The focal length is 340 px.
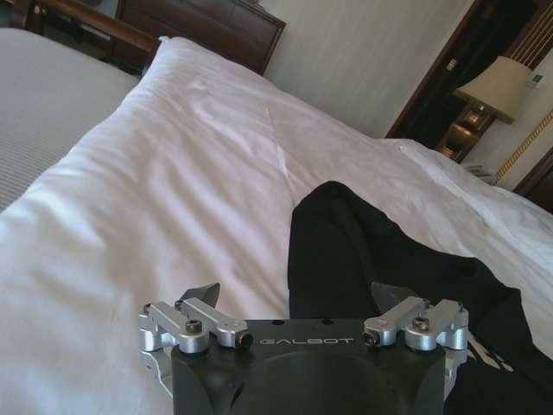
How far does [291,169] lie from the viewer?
628 mm

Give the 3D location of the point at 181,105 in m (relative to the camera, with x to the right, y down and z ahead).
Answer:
(-0.203, -0.221, 0.708)

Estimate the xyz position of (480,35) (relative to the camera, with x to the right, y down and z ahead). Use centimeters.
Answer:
(188.1, -163.6, 313.8)

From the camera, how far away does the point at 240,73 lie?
1.200 meters

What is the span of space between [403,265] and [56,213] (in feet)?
1.443

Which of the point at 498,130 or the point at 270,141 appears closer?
the point at 270,141

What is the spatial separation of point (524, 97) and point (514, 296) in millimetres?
2367

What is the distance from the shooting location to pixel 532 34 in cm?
240.9

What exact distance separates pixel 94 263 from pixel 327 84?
3.458 meters

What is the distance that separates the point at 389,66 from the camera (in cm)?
337.6

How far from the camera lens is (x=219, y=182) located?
18.63 inches

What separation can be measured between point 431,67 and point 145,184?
3669 mm

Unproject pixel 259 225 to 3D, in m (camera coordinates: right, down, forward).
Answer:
(-0.023, 0.016, 0.422)

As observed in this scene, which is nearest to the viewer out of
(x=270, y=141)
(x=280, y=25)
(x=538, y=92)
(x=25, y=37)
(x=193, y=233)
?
(x=193, y=233)

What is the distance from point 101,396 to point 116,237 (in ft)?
0.461

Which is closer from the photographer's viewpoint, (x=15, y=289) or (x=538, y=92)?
(x=15, y=289)

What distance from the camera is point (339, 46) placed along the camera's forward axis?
10.577 ft

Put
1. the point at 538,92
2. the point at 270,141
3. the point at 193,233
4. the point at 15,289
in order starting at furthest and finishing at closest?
1. the point at 538,92
2. the point at 270,141
3. the point at 193,233
4. the point at 15,289

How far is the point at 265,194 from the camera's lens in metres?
0.493

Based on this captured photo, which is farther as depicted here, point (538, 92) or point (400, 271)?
point (538, 92)

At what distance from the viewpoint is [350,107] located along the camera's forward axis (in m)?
3.542

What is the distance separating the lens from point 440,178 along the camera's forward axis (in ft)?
4.500

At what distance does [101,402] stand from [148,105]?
0.533 meters
